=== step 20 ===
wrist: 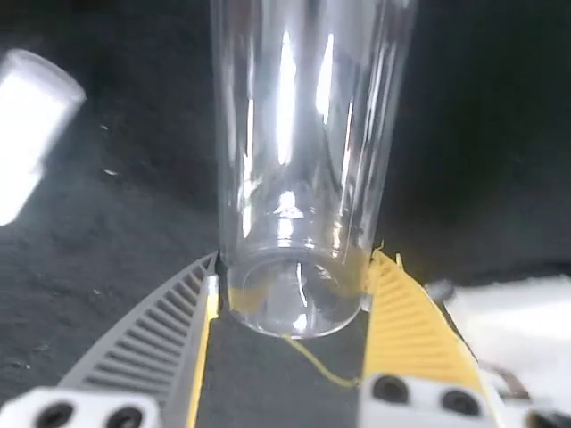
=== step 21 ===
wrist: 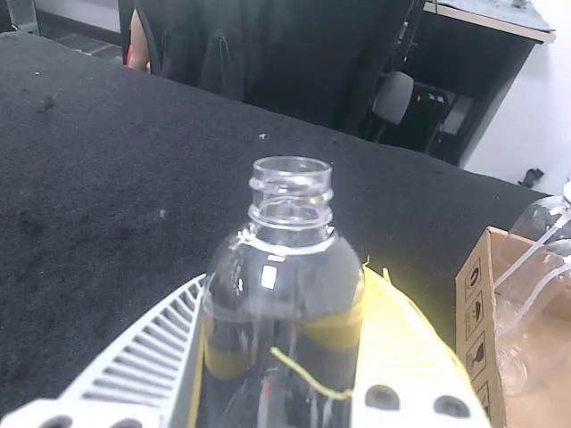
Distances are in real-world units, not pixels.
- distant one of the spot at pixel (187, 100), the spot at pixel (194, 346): The spot at pixel (187, 100)
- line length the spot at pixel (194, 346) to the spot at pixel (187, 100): 397 millimeters
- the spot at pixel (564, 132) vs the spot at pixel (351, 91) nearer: The spot at pixel (351, 91)
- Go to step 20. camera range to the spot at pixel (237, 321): 161 millimeters
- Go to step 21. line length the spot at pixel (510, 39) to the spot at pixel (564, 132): 495 millimeters
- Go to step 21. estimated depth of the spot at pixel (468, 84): 1436 millimeters
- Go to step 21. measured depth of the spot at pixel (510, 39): 1335 millimeters
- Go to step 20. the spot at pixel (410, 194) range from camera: 139 millimeters
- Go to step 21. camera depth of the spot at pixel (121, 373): 85 millimeters
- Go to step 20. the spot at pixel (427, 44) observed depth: 114 millimeters
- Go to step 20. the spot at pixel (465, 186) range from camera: 140 millimeters
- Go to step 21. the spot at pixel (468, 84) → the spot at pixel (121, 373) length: 1599 millimeters
